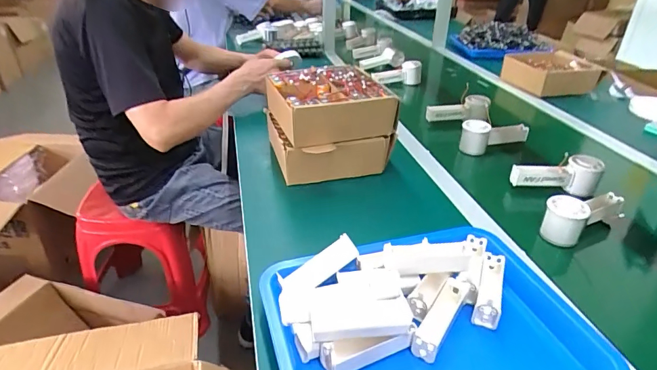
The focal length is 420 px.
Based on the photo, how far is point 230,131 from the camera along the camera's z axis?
124.2 centimetres

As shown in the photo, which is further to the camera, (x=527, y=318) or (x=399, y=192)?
(x=399, y=192)

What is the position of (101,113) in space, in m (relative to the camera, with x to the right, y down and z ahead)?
(-0.561, -0.177, 1.038)

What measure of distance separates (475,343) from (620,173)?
97.2 centimetres

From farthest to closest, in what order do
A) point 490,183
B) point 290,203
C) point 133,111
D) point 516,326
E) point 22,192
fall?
1. point 22,192
2. point 490,183
3. point 133,111
4. point 290,203
5. point 516,326

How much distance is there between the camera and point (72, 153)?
198.4cm

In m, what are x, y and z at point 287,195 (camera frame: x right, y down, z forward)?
(-0.078, 0.020, 0.793)

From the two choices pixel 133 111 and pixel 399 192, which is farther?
pixel 133 111

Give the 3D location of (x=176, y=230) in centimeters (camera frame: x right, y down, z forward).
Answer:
(-43.9, 13.2, 121.0)

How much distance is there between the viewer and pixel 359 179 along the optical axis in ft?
2.589

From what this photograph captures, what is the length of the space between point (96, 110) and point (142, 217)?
30.3 centimetres

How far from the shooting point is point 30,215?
143.4cm

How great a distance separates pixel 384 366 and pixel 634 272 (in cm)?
87.7

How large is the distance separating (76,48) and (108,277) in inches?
38.20

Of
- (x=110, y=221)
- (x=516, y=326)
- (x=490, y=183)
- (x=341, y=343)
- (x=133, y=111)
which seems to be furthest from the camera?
(x=110, y=221)

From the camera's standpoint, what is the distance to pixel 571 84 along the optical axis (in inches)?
51.32

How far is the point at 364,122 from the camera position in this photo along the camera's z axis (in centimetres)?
74.1

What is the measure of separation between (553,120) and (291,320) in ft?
3.556

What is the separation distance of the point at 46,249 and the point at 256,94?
3.198 ft

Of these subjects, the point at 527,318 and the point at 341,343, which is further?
the point at 527,318

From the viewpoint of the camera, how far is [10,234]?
57.36 inches

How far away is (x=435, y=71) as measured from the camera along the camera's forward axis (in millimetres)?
1932

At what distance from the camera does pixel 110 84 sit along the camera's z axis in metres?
0.921
